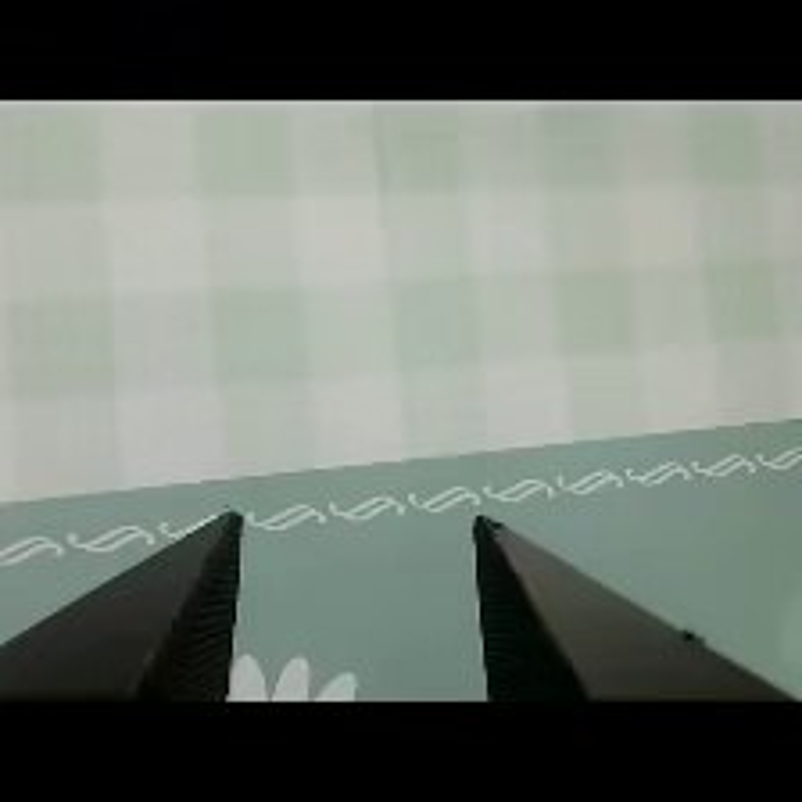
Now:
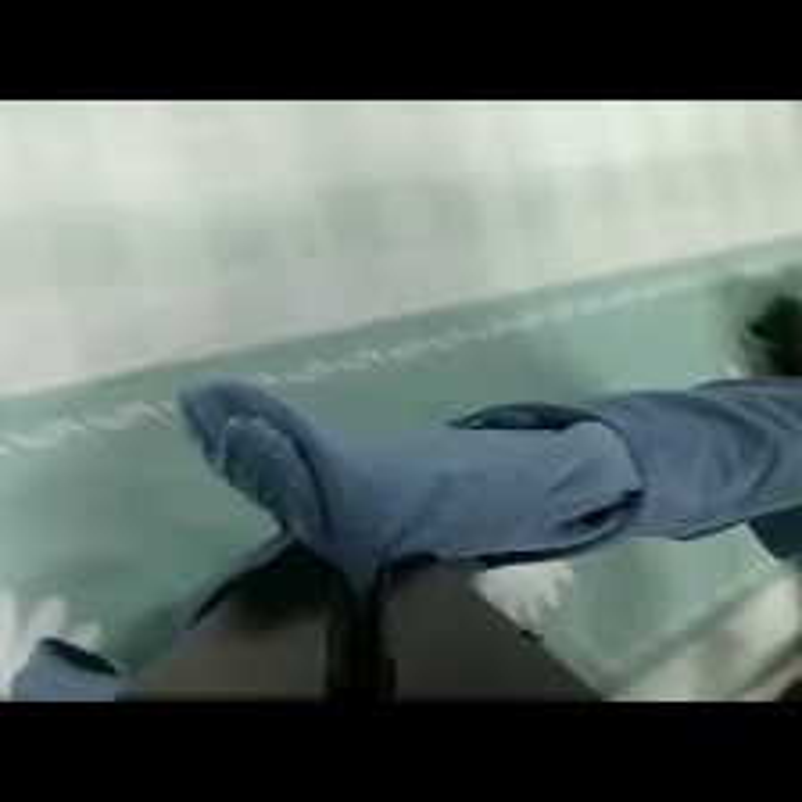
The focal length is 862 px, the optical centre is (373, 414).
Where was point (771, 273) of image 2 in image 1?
out of view
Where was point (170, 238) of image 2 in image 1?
[516, 306]
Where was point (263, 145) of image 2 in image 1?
[631, 207]
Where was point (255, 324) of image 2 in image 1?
[599, 405]
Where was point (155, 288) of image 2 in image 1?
[494, 359]
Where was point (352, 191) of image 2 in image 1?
[731, 260]
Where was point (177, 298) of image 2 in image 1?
[516, 372]
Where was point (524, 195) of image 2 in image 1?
out of view
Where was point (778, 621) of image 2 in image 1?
out of view
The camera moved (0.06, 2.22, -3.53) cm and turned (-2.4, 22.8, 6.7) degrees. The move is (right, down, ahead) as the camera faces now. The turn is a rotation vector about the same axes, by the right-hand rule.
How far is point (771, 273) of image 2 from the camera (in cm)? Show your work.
In image 1: out of view, so can't triangulate
Estimated depth ≈ 73.4 cm
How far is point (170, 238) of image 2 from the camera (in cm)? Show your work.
In image 1: (516, 306)
Lens distortion: small
With the camera's turn undone = (516, 306) rotated by (2.4, -22.8, -6.7) degrees = (152, 271)
Disparity in y = 271 - 238 = 33 px
Pixels from centre = 271 - 414 = -143 px
Depth = (focal length * move down - pixels from centre * move ahead) / disparity = (862 * 2.22 - (-143) * (-3.53)) / 33 = (1913.64 - 504.79) / 33 = 1408.85 / 33 = 42.7 cm
